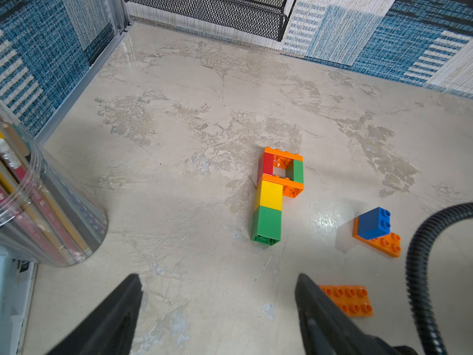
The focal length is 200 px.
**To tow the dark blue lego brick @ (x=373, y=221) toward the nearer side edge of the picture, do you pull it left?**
No

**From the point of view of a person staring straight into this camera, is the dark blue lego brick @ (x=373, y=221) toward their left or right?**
Left

